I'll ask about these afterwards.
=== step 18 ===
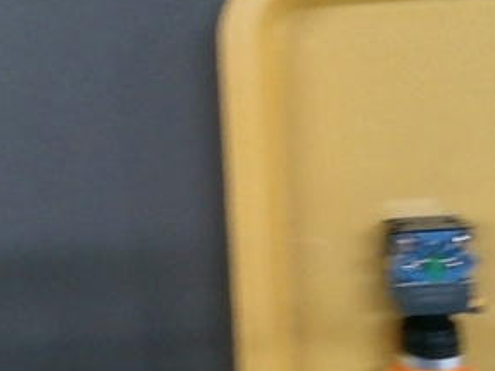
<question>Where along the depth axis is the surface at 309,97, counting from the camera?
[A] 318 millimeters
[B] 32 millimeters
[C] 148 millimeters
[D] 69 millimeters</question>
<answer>A</answer>
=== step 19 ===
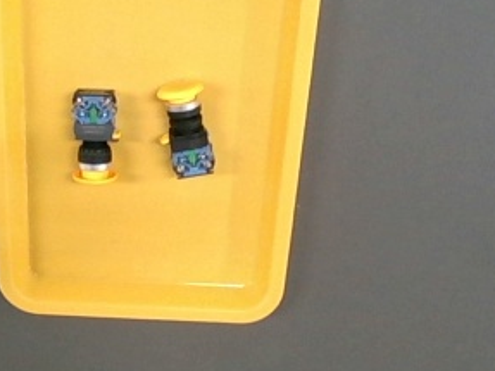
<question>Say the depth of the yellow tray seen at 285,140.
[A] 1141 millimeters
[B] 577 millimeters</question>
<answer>B</answer>
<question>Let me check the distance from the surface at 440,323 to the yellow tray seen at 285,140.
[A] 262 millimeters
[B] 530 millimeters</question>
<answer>A</answer>
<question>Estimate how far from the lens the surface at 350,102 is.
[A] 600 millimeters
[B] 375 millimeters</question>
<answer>A</answer>
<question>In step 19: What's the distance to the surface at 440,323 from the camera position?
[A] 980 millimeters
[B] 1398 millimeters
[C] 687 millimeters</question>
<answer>C</answer>
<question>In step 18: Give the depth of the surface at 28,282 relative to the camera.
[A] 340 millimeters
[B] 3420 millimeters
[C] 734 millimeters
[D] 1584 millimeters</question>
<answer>A</answer>
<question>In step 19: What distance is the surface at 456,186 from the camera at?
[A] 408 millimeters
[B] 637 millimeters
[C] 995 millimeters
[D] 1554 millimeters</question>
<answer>B</answer>
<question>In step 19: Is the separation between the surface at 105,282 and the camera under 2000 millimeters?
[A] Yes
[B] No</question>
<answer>A</answer>
